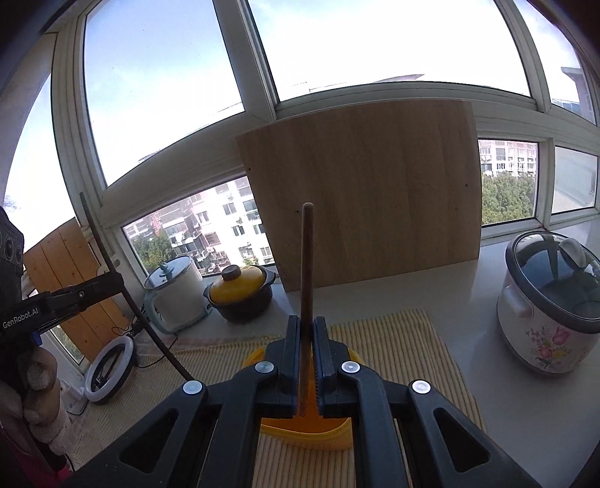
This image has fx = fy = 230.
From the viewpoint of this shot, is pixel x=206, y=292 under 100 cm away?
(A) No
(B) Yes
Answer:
(B)
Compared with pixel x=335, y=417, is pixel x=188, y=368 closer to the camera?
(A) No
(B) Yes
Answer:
(A)
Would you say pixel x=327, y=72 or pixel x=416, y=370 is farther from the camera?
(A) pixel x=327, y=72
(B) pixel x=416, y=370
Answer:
(A)
